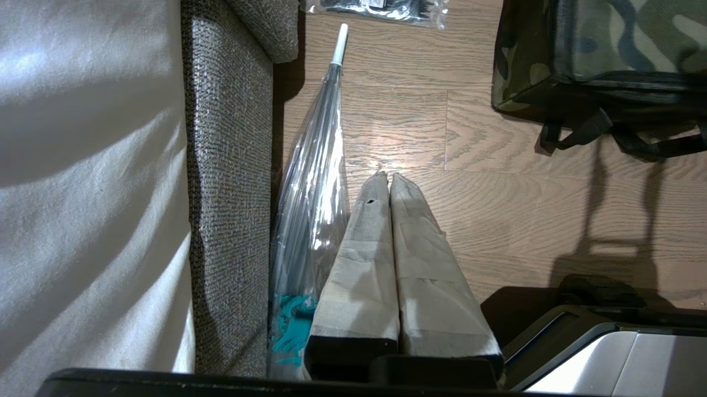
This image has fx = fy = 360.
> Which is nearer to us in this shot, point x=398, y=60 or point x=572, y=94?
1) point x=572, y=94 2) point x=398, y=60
1
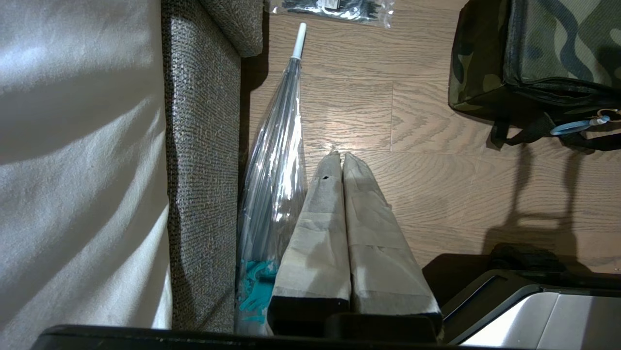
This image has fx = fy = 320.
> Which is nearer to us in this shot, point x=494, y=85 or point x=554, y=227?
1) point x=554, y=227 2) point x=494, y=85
2
